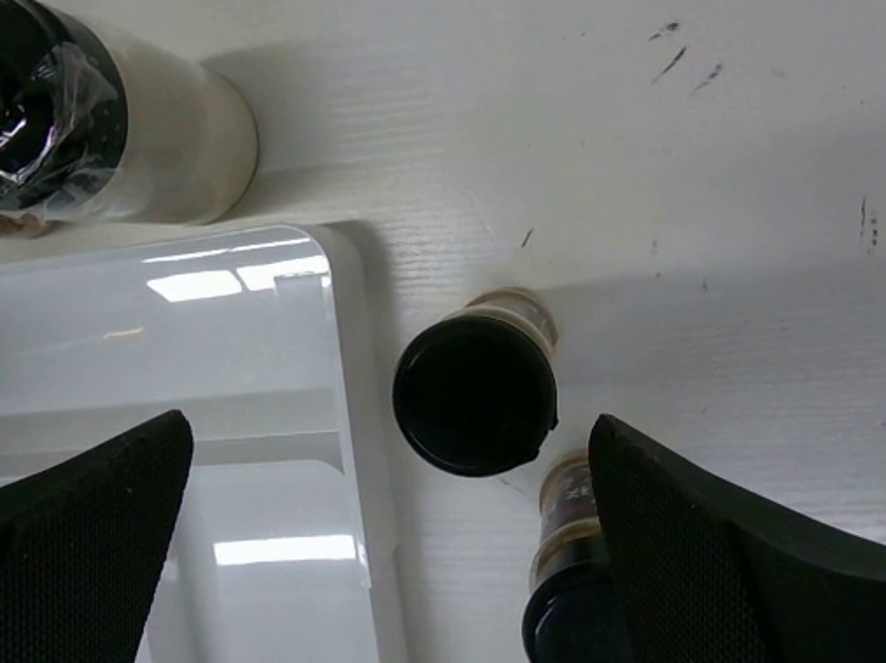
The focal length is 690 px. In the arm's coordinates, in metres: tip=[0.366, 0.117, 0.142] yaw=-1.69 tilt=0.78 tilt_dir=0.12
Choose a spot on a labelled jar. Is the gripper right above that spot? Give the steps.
Labelled jar: pixel (475, 396)
Spot straight below the gripper: (415, 404)
Gap right in the image: about 0.015 m
Gap up in the image: about 0.003 m
Image right, in the arm's axes = (cos(yaw), sin(yaw)) = (cos(-1.69), sin(-1.69)) = (-0.119, -0.993)
Image up, in the arm's axes = (-sin(yaw), cos(yaw)) = (0.993, -0.119)
Move = gap right * image right + gap up * image up = 0.015 * (-0.119, -0.993) + 0.003 * (0.993, -0.119) = (0.001, -0.015) m
Target = tip + move = (0.366, 0.117) + (0.001, -0.015) = (0.367, 0.102) m
Length of the move = sqrt(0.001^2 + (-0.015)^2) = 0.015 m
Lined up (within 0.02 m)? 0.015 < 0.02, so yes
